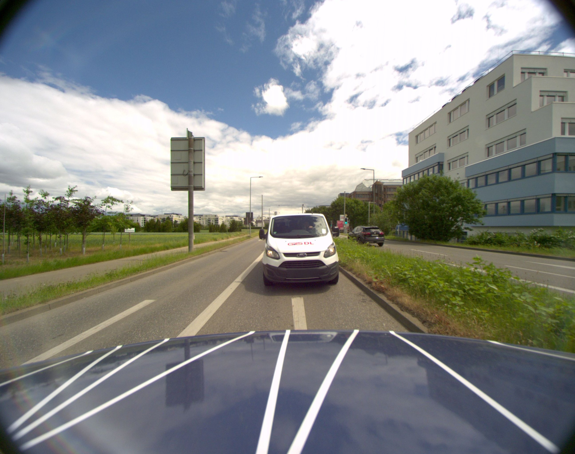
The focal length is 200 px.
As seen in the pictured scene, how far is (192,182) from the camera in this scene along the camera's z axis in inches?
506

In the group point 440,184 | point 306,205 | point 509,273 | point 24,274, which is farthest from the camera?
point 306,205

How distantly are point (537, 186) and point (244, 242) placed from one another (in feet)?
96.1

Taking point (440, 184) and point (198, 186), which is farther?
point (440, 184)

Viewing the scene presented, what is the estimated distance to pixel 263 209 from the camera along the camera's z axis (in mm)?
58292

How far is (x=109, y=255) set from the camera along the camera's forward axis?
1444 centimetres

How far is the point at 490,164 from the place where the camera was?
78.3ft

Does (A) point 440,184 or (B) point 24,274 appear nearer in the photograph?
(B) point 24,274

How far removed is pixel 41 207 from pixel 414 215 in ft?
105

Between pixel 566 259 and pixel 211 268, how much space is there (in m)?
15.0

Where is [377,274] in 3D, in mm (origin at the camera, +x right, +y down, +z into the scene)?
(2376, 1204, 5419)

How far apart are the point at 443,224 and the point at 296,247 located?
17.0 metres

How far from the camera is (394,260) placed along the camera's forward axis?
6.52 m

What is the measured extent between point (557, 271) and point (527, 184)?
67.4ft

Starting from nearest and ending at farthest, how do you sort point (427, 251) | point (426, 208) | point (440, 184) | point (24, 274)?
point (24, 274) → point (427, 251) → point (440, 184) → point (426, 208)

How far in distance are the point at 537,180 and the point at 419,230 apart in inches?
515

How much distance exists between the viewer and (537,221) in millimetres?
19377

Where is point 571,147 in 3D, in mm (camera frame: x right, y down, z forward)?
(25385, -7319, 18120)

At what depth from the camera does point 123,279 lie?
6320 mm

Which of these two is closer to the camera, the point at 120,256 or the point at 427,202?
the point at 120,256

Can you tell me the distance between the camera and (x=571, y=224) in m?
18.3

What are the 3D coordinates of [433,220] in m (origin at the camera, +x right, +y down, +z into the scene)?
(11.90, -0.68, 16.59)

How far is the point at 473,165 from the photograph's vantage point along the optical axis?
2601 centimetres
